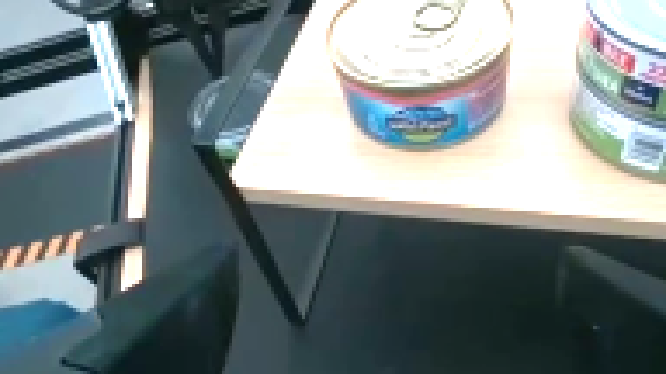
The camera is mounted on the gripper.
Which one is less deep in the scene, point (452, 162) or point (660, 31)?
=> point (660, 31)
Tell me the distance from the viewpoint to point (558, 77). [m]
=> 0.267m
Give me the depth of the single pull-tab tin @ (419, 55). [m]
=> 0.239m
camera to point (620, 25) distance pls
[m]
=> 0.188m
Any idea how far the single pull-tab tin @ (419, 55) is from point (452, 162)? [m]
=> 0.050m
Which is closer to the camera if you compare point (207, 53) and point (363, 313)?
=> point (363, 313)
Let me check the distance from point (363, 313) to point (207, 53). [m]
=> 0.277m
